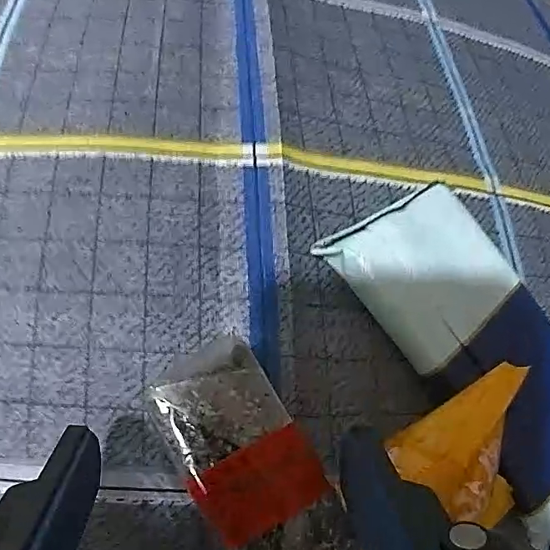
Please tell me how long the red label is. 2.7 cm
